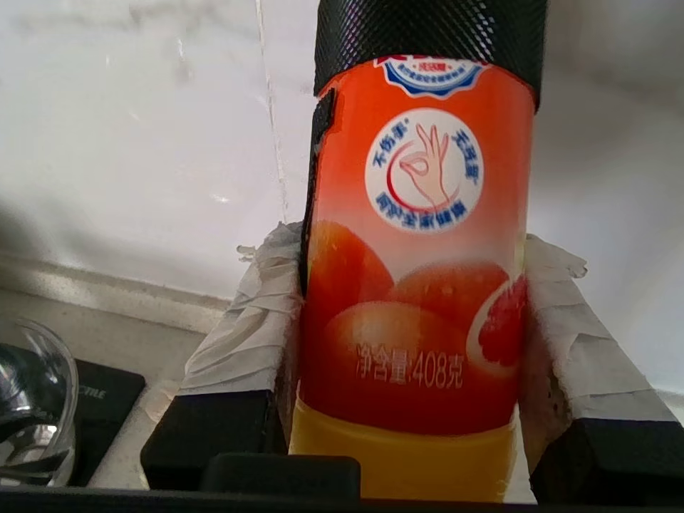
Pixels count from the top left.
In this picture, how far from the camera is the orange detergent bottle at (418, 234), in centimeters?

Around 9.9 cm

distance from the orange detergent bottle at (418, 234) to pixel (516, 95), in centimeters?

Around 4.2 cm

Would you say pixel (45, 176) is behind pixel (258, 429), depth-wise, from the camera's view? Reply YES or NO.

YES

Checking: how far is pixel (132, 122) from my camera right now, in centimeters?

Around 31.3 cm

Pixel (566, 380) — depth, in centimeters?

Around 9.0 cm

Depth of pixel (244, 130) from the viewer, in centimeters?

Around 29.6 cm

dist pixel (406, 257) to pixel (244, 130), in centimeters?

Around 22.6 cm

